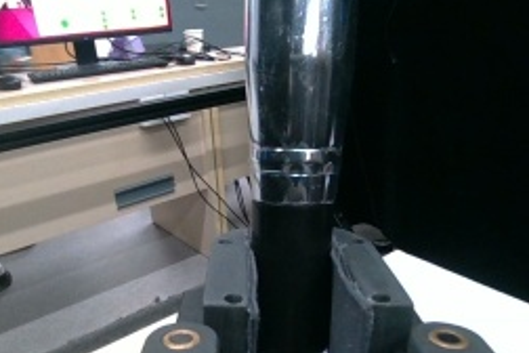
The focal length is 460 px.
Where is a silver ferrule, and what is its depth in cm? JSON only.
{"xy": [299, 19], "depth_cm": 8.1}
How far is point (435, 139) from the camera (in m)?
1.302
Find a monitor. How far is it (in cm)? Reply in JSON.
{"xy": [30, 15], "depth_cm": 143.1}
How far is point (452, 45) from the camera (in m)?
1.172
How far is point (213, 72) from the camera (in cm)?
135.8
